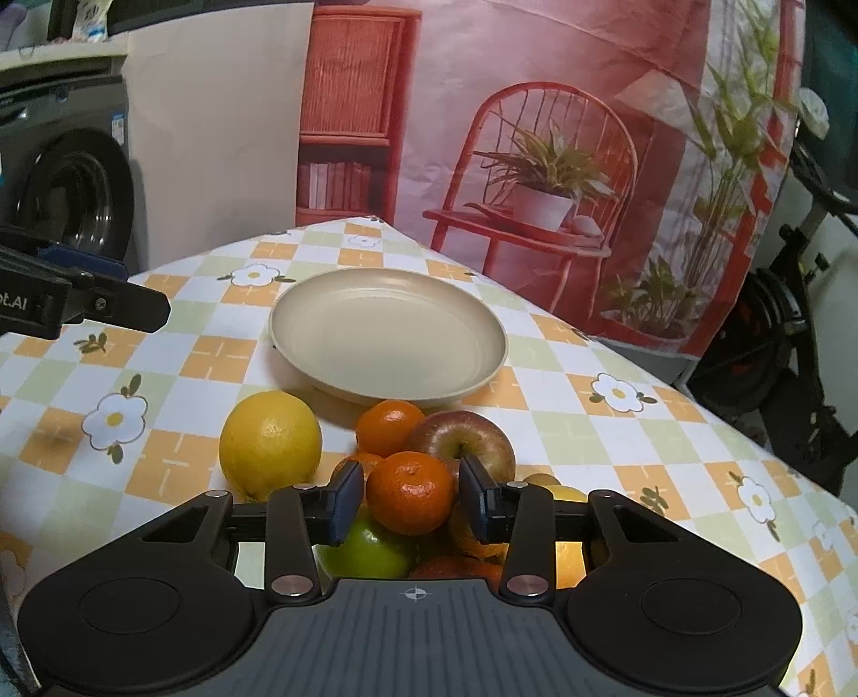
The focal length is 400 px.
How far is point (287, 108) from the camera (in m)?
0.88
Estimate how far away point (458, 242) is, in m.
0.86
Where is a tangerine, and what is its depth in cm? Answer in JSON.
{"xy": [409, 487], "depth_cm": 13.6}
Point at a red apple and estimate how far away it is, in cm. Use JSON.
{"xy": [448, 436], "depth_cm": 20.0}
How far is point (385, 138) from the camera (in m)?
0.70
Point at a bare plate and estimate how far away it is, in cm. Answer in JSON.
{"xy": [368, 335], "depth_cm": 34.4}
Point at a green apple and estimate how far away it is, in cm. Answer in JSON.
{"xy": [370, 553], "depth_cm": 15.8}
